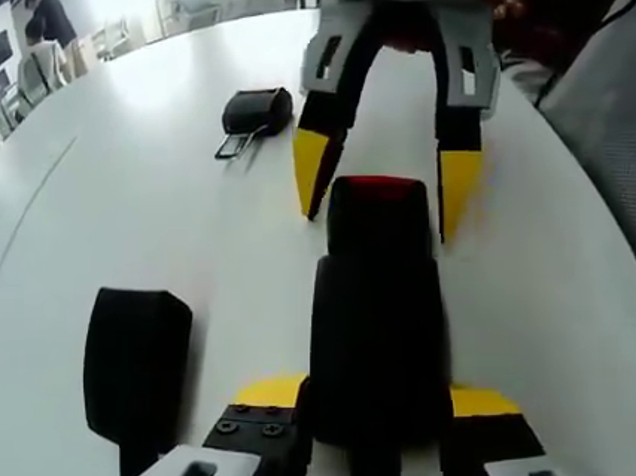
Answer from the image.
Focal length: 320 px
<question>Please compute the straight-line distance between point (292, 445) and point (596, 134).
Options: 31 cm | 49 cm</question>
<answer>31 cm</answer>
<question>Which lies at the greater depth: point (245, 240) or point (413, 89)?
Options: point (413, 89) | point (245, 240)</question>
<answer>point (413, 89)</answer>
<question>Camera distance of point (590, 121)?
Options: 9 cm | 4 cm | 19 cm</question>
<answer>19 cm</answer>
